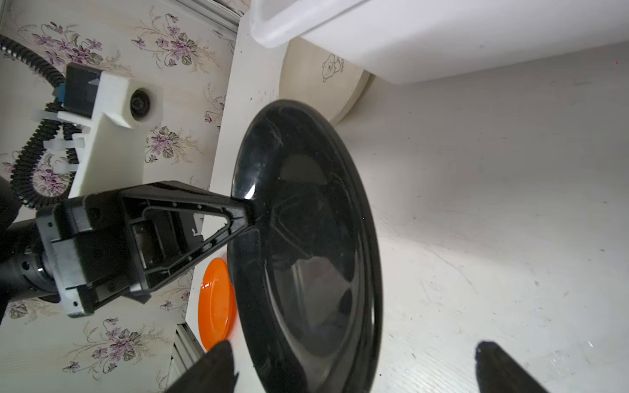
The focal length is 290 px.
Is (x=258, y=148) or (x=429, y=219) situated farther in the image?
(x=429, y=219)

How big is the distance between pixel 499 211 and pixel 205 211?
20.3 cm

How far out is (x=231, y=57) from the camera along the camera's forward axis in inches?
31.82

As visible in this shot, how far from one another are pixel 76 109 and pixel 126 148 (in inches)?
1.33

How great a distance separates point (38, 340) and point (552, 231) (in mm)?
874

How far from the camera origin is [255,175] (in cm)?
19.1

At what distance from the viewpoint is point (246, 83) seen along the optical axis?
64.2 cm

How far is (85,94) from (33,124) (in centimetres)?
57.1

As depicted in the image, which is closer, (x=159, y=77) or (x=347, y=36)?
(x=347, y=36)

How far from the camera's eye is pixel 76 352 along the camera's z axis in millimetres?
679

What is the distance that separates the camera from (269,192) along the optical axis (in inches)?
7.41

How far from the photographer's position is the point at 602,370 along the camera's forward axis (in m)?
0.138

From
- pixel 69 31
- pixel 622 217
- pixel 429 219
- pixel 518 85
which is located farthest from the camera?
pixel 69 31

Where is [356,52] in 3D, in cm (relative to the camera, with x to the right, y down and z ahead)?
(3.3, -10.1, 21.1)

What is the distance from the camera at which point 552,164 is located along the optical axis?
0.167 meters

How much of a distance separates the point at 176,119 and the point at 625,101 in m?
0.803

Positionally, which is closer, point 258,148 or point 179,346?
point 258,148

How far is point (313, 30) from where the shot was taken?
181 mm

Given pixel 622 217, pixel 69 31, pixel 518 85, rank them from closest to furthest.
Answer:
pixel 622 217 < pixel 518 85 < pixel 69 31

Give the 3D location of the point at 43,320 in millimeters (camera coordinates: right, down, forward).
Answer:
(-529, 228, 648)

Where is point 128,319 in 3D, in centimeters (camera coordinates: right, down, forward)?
(-41.9, 26.4, 72.6)

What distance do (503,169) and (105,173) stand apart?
0.909 feet

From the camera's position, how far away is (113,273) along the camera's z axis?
0.655 ft
